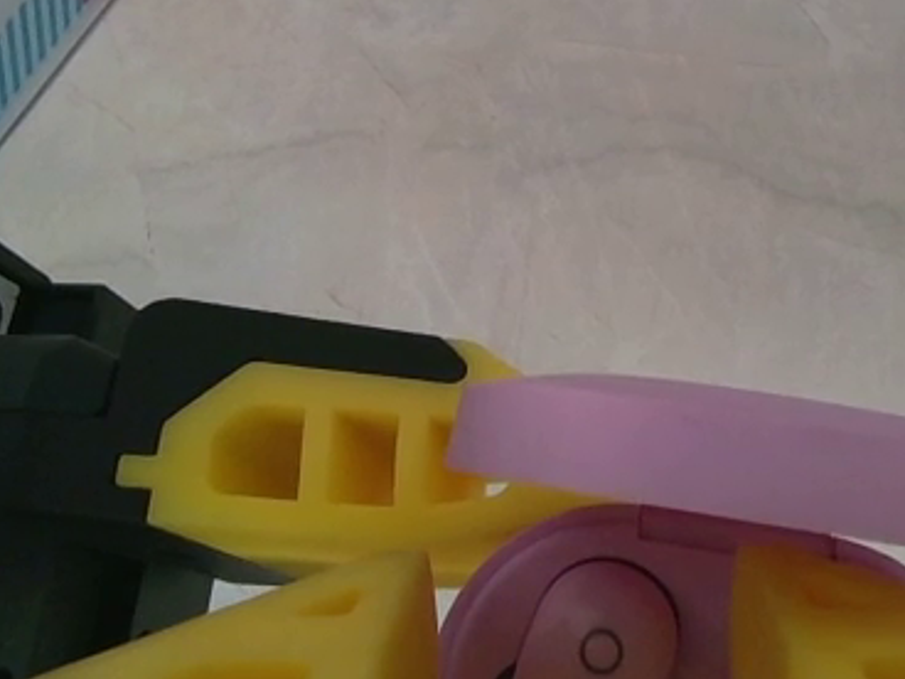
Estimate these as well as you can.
[INFO] offset to the raised lid at <798, 480>, gripper frame: Right: 16mm / up: 25mm / back: 13mm.
[INFO] lateral and vertical gripper move to the case at <490, 628>: Left: 9mm / down: 7mm.
